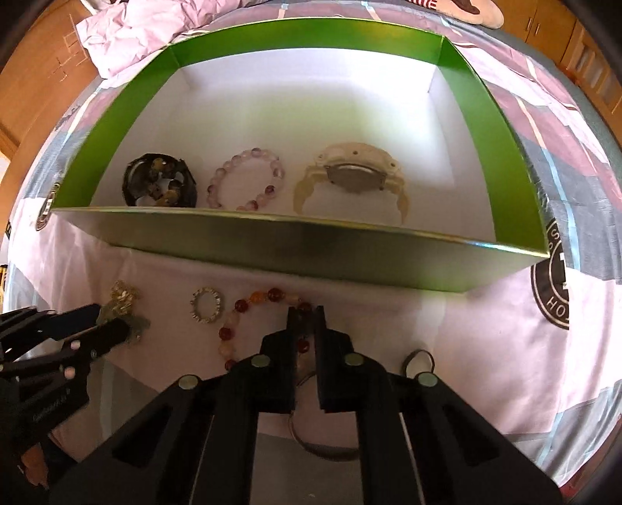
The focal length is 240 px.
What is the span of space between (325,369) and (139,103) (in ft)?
0.83

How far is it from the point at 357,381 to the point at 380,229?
0.163ft

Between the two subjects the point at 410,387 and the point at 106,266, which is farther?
the point at 106,266

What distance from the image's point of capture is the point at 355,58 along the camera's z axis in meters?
0.17

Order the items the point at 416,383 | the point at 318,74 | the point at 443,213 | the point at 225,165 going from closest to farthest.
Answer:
the point at 416,383, the point at 443,213, the point at 225,165, the point at 318,74

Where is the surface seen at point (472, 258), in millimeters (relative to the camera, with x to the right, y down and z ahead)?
(59, 2, 71)

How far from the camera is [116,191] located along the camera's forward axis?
0.15m

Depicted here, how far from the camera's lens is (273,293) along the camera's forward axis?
13.1 cm

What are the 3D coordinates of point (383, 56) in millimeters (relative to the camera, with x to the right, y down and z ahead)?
(70, -182, 156)

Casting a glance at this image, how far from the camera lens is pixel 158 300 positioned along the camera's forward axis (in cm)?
13.7

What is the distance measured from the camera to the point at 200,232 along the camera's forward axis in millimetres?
87

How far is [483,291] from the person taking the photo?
12.1cm

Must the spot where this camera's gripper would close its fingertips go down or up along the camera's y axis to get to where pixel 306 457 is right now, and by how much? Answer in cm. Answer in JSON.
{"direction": "down", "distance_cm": 8.1}

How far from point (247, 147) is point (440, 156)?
15.1 centimetres

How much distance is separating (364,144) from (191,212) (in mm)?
88

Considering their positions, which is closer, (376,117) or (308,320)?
(308,320)

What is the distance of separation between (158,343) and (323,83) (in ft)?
0.86

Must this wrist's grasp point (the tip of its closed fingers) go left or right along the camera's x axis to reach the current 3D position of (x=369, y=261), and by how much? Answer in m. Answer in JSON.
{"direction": "right", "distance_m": 0.023}

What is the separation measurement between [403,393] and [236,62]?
0.946 feet

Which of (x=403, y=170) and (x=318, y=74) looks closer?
(x=403, y=170)

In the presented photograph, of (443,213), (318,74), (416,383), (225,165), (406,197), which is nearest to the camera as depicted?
(416,383)

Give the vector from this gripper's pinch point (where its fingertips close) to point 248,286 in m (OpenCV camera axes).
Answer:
(-0.035, -0.017, 0.006)

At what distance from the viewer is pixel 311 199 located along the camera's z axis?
148 millimetres

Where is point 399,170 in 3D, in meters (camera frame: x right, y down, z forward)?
(0.048, -0.044, 0.113)

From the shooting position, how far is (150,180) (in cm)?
15.8

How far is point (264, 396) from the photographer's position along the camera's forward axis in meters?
0.06

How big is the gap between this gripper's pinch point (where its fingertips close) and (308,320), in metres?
0.005
